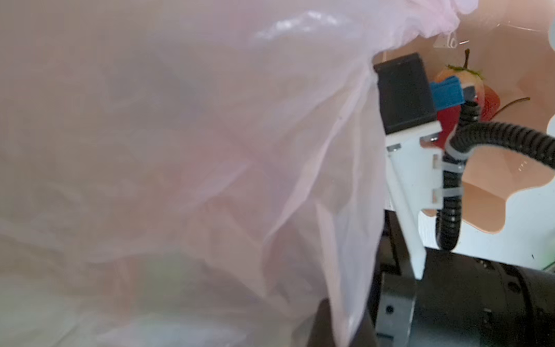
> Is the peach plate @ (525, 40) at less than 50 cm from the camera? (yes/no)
yes
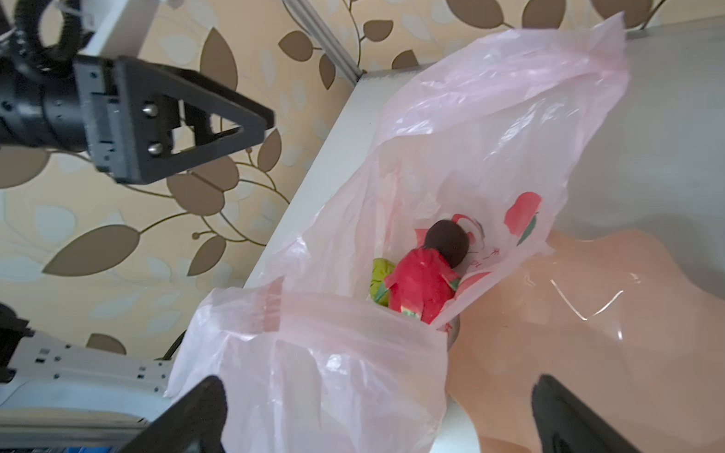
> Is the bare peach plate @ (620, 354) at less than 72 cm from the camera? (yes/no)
yes
